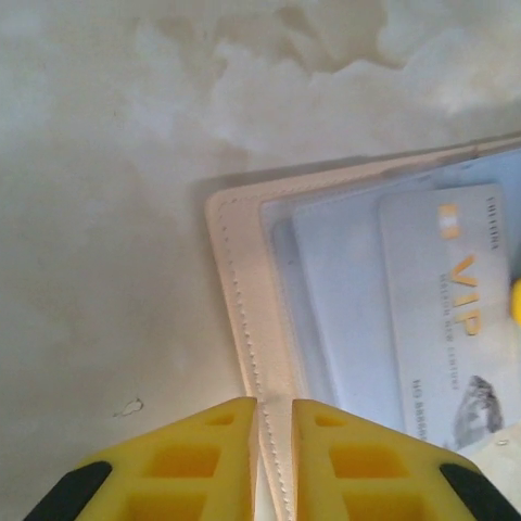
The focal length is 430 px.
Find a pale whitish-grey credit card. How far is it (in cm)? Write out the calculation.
Position in the image: (444, 236)
Edges: (439, 190), (464, 446)
Apparent span = √((464 - 439)² + (446 - 190)²) = 257 px
Actual span ≈ 8.8 cm
Distance from the camera = focal length · actual span / apparent span = 430 · 8.8 / 257 = 14.7 cm
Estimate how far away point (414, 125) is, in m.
0.14
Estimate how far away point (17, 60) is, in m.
0.10
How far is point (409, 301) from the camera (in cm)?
13.6
